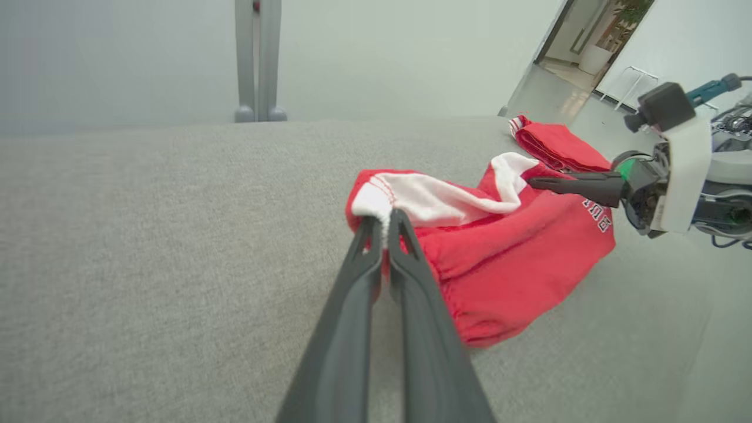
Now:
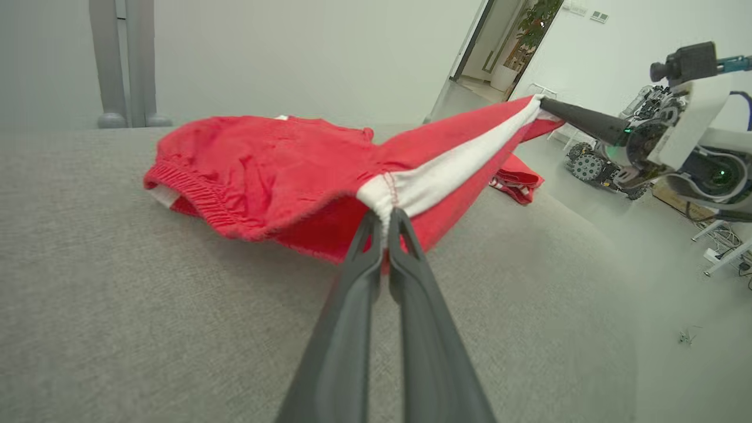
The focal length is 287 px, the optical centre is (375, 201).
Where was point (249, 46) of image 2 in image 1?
[349, 47]
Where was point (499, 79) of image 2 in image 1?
[589, 60]
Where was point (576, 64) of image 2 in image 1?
[685, 45]
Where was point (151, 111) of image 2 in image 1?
[272, 105]
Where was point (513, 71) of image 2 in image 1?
[607, 52]
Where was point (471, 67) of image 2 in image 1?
[556, 48]
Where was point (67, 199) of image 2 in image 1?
[266, 169]
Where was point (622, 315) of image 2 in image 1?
[687, 303]
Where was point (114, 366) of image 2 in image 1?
[318, 265]
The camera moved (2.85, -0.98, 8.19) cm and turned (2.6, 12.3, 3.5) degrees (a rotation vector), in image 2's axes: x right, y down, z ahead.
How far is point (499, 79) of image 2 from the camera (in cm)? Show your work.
Match in image 1: (589, 60)
Lens distortion: small
Corrected for the turn = (589, 60) rotated by (-2.6, -12.3, -3.5) degrees = (495, 82)
Disparity in x = 495 − 499 = -4 px, too small to triangulate
Estimated depth ≈ 470.8 cm
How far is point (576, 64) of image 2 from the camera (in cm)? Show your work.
Match in image 1: (685, 45)
Lens distortion: too large to triangulate
Estimated depth ≈ 326.6 cm
